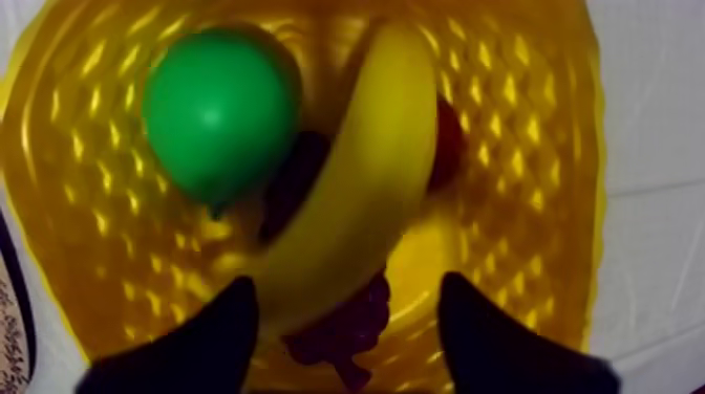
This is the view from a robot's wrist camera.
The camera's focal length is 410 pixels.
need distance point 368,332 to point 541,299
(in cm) Roughly 8.2 centimeters
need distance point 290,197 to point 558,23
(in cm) Roughly 12.6 centimeters
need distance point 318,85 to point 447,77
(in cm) Roughly 6.1 centimeters
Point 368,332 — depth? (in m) Roughly 0.187 meters
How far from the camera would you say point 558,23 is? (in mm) Roughly 106 millimeters
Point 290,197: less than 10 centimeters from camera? No
